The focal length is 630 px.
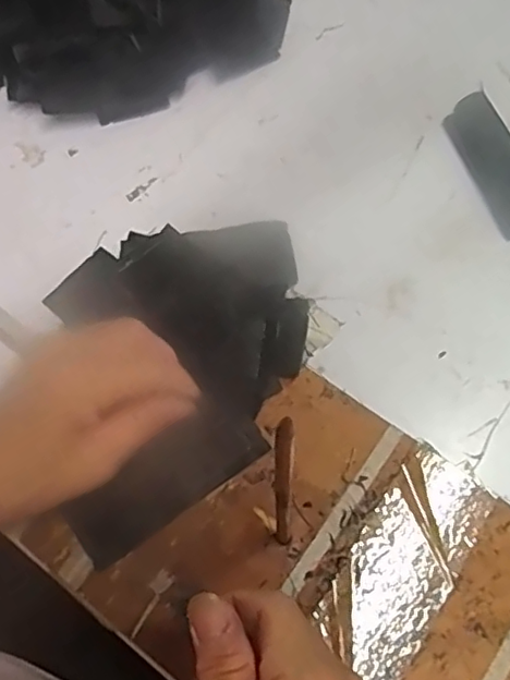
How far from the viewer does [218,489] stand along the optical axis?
361mm

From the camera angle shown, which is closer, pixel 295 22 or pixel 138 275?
pixel 138 275

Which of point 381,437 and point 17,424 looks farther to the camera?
point 381,437

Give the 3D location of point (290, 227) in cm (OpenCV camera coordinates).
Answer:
(2.4, -7.8, 42.9)

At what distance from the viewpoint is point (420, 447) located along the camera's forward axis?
36.6cm

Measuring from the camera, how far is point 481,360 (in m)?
0.394

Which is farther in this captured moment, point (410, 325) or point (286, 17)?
point (286, 17)

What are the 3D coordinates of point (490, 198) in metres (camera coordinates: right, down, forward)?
(0.165, -0.099, 0.435)

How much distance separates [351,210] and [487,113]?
121 millimetres

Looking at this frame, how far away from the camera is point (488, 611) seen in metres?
0.333

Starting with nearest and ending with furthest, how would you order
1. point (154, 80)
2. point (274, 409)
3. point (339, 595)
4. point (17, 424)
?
point (17, 424) → point (339, 595) → point (274, 409) → point (154, 80)

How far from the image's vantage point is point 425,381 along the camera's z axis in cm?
39.0

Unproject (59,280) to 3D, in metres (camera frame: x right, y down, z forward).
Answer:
(-0.132, -0.040, 0.425)

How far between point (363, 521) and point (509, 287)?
0.183m

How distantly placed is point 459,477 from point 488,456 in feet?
0.091

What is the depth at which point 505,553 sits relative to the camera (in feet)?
1.127

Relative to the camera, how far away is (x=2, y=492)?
0.268 meters

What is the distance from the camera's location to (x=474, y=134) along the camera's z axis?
0.447 m

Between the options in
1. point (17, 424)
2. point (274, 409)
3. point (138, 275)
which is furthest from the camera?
point (138, 275)

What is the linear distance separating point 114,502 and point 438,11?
0.450 meters

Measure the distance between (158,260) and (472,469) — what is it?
0.236 m

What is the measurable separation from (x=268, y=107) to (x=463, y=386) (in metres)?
0.250

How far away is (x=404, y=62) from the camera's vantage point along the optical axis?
1.580 ft
